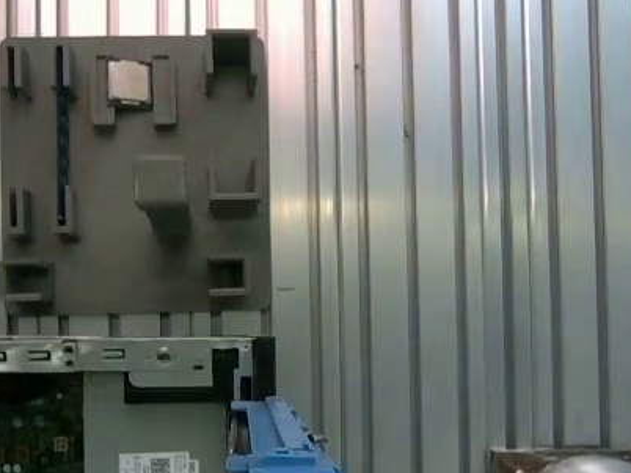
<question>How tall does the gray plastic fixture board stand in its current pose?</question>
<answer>About 14.6cm.</answer>
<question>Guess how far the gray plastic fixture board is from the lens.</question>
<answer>About 45.7cm.</answer>
